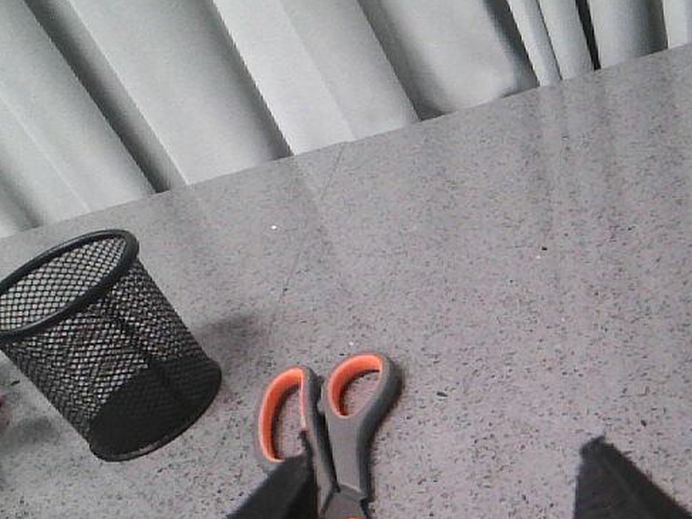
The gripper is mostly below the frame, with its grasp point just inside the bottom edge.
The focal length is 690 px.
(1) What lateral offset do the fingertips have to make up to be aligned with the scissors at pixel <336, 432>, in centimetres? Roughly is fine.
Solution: 5 centimetres to the left.
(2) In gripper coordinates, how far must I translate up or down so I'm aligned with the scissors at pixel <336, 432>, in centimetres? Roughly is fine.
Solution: 10 centimetres down.
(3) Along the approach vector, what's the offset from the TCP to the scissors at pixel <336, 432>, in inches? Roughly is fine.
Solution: 8 inches.
